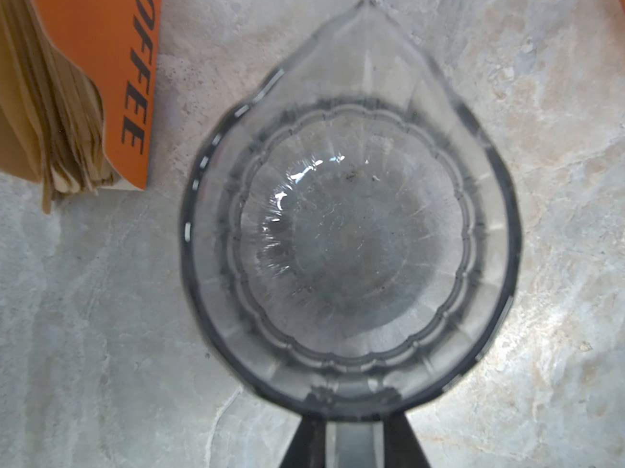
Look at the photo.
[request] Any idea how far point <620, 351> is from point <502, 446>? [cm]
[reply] 7.9 cm
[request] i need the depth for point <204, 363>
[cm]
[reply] 17.7 cm
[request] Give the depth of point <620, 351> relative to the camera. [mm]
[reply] 150 mm
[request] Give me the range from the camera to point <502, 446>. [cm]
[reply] 15.8 cm
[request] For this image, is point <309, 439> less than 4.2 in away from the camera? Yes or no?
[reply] Yes
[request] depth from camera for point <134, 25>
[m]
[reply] 0.150 m
